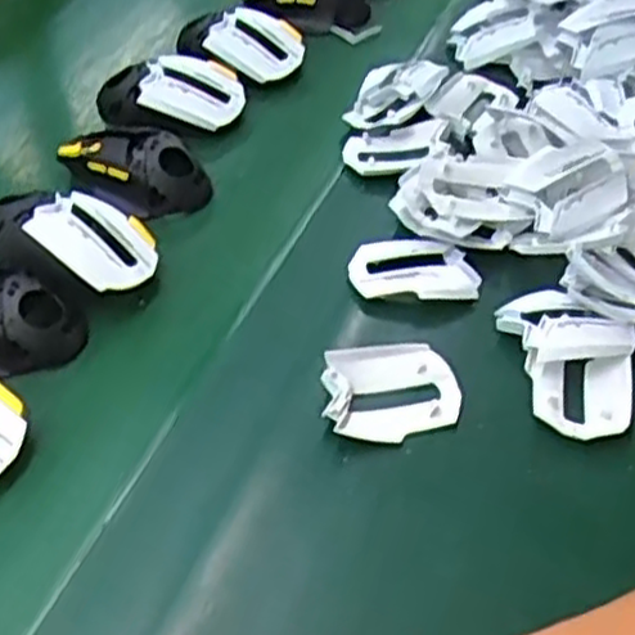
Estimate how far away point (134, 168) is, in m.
0.643
